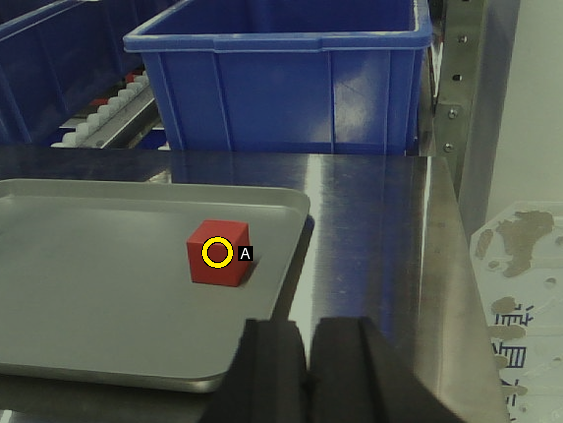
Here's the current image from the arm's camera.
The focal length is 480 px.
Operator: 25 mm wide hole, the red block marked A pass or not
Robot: No.
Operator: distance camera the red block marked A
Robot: ~341 mm.
